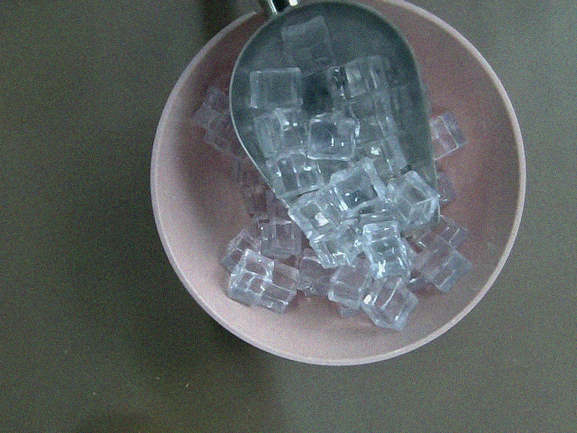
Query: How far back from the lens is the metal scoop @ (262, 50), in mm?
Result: 218 mm
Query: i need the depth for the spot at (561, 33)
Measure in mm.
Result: 315 mm
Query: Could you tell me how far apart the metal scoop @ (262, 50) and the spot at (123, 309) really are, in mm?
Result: 225 mm
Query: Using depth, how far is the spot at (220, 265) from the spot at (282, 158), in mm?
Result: 85 mm
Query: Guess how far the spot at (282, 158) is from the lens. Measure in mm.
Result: 235 mm
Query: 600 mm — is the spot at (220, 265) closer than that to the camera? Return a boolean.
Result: true
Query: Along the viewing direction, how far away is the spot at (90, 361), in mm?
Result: 328 mm
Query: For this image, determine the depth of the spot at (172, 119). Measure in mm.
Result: 226 mm
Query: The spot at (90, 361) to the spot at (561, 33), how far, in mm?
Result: 443 mm
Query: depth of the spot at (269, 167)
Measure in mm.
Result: 236 mm
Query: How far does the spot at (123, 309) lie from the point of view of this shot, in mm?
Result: 326 mm
